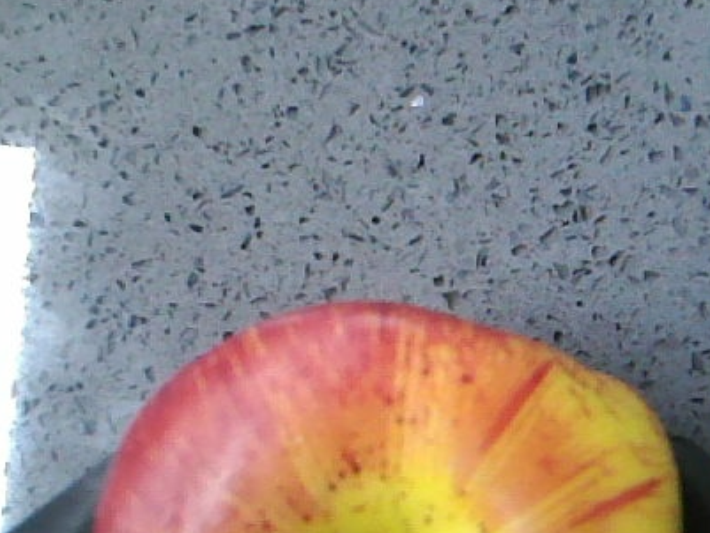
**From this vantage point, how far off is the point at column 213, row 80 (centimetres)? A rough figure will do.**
17 centimetres.

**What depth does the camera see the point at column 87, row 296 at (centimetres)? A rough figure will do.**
16 centimetres.

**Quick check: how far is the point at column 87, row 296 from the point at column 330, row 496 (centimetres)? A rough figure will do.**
9 centimetres.

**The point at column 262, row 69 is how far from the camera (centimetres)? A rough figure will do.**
17 centimetres.

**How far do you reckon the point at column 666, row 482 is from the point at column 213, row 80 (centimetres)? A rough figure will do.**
11 centimetres.

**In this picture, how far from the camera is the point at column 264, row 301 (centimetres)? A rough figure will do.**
16 centimetres.

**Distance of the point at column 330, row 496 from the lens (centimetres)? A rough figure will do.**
9 centimetres.

